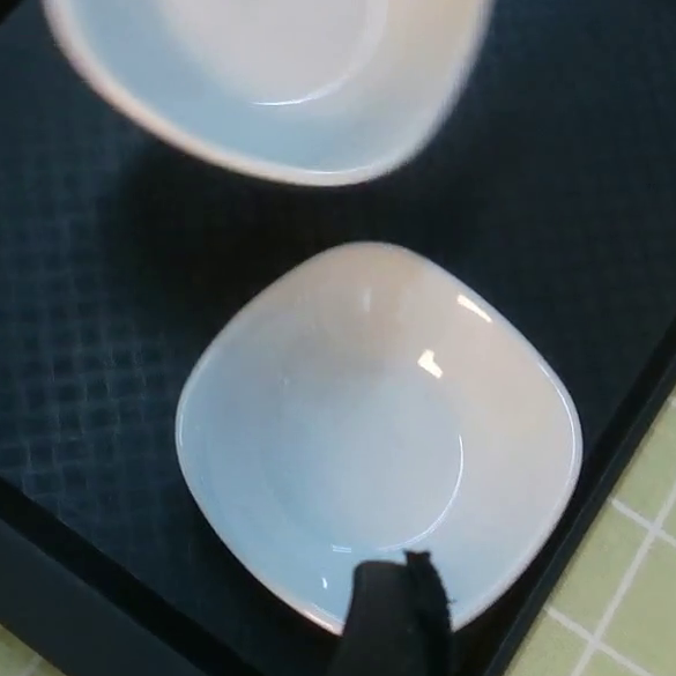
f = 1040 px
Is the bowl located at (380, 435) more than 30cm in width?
no
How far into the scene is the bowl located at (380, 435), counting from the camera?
The bowl located at (380, 435) appears at a camera distance of 37.4cm.
